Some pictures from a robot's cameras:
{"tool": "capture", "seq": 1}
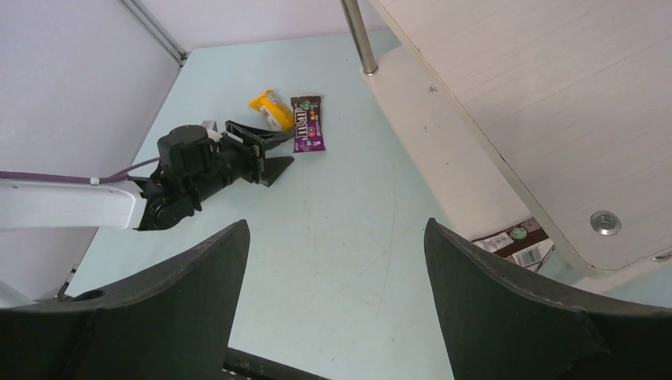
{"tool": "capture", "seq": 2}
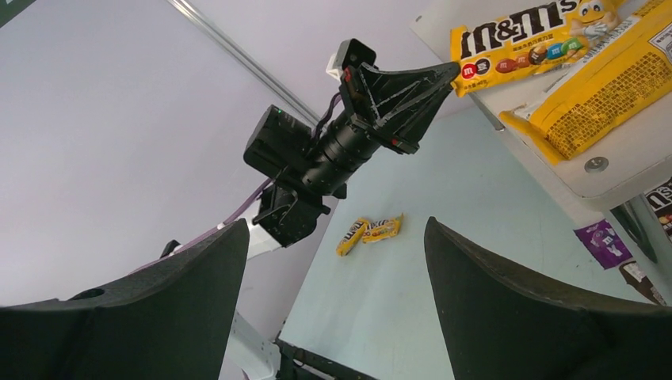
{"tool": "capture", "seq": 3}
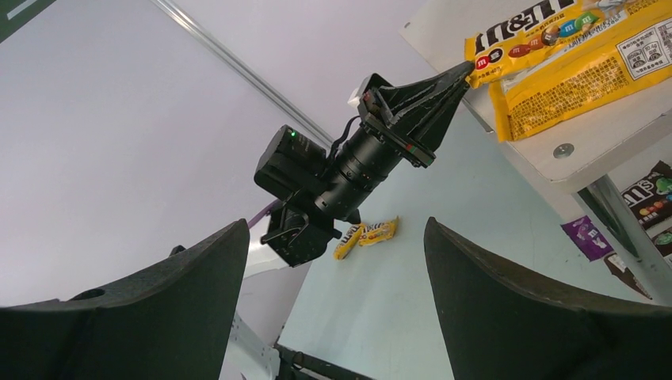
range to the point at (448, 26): 46.0 centimeters
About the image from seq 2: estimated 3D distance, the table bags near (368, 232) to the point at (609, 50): 73.2 centimeters
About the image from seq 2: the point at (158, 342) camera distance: 7.3 centimeters
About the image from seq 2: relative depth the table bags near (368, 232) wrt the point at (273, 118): 54.4 centimeters
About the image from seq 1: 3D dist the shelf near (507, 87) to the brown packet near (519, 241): 26.9 centimeters
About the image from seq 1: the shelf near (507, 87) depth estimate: 20.6 centimeters
